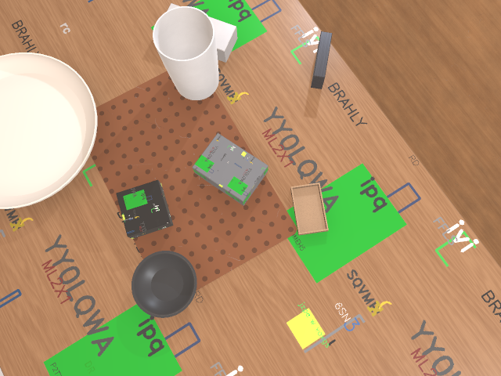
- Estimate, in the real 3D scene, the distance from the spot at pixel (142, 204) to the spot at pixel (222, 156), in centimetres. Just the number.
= 13
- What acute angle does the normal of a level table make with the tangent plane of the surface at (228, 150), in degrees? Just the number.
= 90
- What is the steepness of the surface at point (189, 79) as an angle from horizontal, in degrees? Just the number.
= 87
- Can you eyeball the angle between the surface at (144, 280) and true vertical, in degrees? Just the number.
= 54
